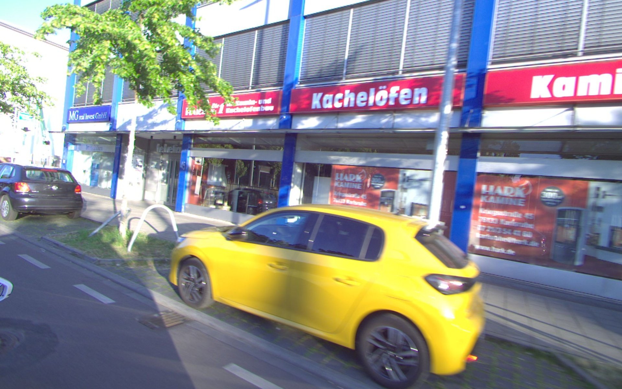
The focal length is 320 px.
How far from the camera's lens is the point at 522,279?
6760mm

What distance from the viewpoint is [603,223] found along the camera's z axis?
242 inches

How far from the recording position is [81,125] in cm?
1689

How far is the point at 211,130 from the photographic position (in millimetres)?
11556

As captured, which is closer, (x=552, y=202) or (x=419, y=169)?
(x=552, y=202)

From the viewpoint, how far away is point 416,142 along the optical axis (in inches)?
339

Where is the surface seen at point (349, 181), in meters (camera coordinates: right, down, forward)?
(1.05, -0.58, 9.01)

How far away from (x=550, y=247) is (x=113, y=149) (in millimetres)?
17750

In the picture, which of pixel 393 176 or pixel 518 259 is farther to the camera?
pixel 393 176

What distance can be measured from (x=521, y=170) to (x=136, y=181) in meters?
16.3

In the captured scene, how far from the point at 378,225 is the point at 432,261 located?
0.58 metres

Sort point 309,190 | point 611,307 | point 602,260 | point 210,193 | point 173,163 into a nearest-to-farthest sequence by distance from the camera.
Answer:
point 611,307
point 602,260
point 309,190
point 210,193
point 173,163

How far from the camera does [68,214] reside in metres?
9.43

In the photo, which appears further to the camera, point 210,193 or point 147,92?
point 210,193

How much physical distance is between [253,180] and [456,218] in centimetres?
1702

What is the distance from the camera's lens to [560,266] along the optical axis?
6461mm

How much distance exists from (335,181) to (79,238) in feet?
20.3

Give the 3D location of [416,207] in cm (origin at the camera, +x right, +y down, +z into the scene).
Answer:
(262, 10, 804)

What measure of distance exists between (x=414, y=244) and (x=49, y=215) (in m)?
11.1

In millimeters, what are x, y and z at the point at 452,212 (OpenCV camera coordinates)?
(3315, 222, 7571)

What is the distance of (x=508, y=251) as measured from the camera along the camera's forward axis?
6949mm

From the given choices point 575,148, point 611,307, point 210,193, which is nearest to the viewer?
point 611,307

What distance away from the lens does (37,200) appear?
26.9 ft
